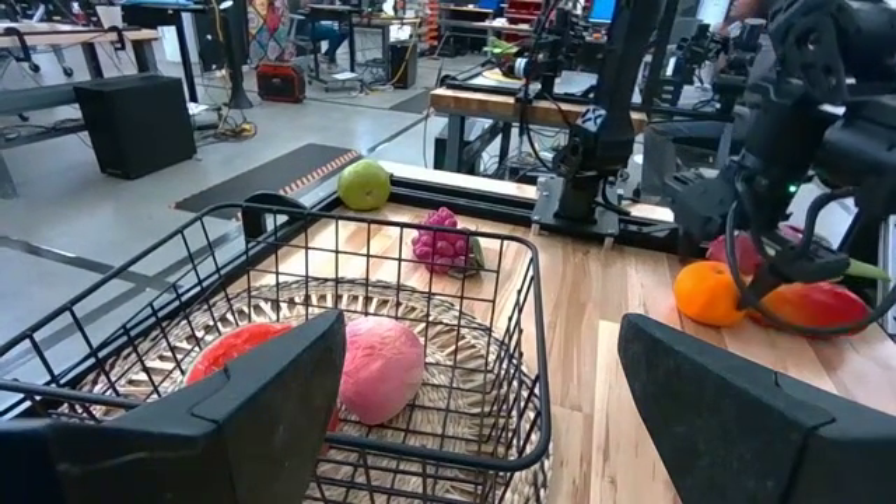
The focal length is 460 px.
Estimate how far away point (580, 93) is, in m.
1.61
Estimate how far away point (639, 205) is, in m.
0.72
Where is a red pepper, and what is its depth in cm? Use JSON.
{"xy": [816, 305], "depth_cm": 47.9}
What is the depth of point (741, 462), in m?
0.07
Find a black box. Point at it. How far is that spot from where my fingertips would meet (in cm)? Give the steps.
Where the fingertips would meet: at (493, 334), depth ≈ 11.0 cm
Black box: at (135, 112), depth ≈ 280.4 cm
Ahead = object depth - fingertip depth = 280.4 - 11.0 = 269.4 cm
Right of the fingertips ≈ -198.3 cm
Down from the fingertips ≈ -91.1 cm
Straight-line distance = √(ahead² + right² + down²) = √(269.4² + (-198.3)² + (-91.1)²) = 346.7 cm
